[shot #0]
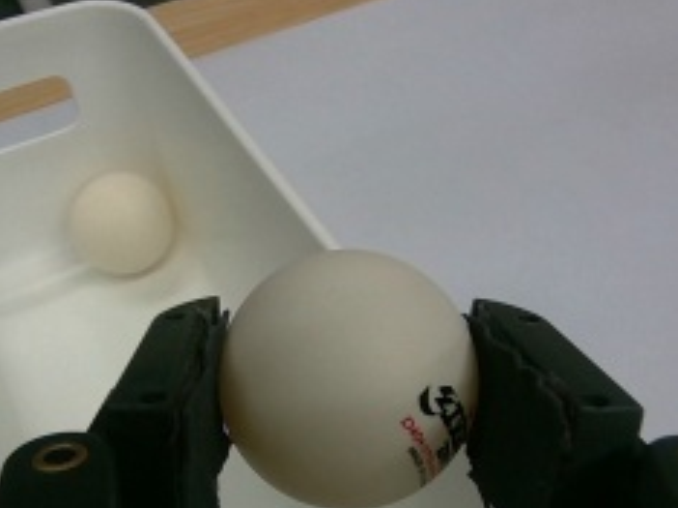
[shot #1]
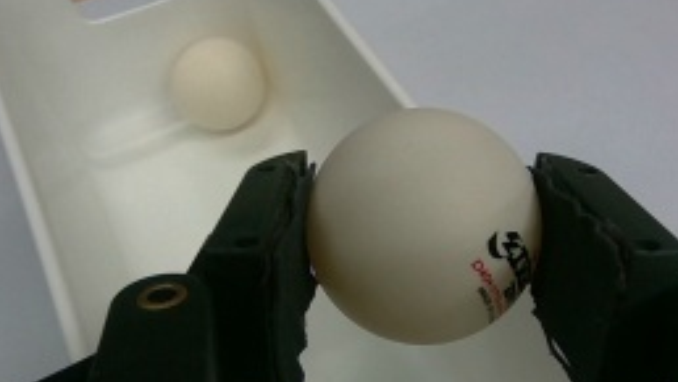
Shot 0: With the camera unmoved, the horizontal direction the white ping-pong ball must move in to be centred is right.
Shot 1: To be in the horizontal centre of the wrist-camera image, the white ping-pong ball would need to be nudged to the right.
